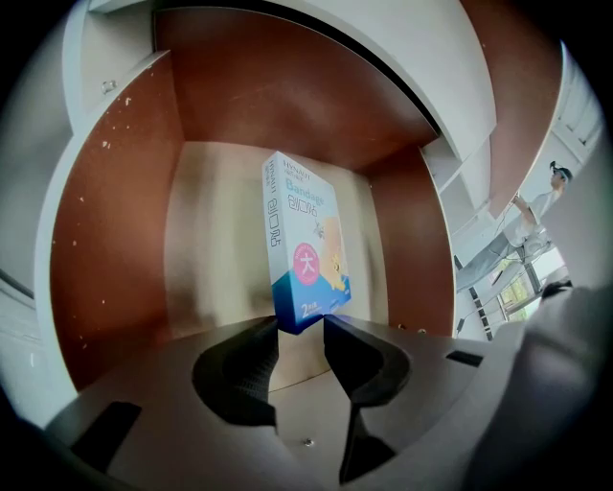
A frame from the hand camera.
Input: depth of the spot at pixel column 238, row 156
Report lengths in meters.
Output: I'd say 0.111 meters.
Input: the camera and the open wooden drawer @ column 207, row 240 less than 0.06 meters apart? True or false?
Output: false
